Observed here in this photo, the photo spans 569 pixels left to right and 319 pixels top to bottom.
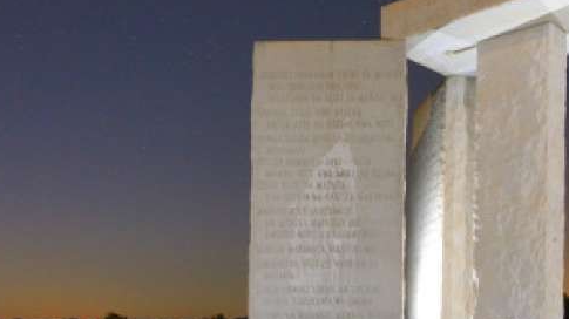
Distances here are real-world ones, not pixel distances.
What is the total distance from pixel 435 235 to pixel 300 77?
3.07 meters

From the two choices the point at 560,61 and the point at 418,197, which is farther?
the point at 418,197

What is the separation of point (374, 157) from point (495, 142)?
4.49 feet

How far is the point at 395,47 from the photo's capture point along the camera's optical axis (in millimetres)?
11986

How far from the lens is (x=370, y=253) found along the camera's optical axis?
1170 cm

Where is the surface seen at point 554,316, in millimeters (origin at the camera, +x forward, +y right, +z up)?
(10814, 2814, -1634)

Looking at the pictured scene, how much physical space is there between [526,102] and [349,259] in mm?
2615

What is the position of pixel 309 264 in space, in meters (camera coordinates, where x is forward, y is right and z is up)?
(11.78, 0.28, -1.17)

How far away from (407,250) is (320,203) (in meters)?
3.54

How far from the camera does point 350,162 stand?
1186cm

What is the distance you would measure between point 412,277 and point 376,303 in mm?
3063

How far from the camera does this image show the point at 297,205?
469 inches

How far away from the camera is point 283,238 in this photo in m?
11.9

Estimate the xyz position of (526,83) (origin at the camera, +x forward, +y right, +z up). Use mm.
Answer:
(11153, 2602, 814)

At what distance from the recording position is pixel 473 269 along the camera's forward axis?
41.9 ft

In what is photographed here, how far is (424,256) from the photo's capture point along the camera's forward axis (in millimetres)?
14082

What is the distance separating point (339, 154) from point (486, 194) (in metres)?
1.71

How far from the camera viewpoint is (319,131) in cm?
1197

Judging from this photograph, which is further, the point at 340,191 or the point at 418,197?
the point at 418,197

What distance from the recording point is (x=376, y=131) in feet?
38.9
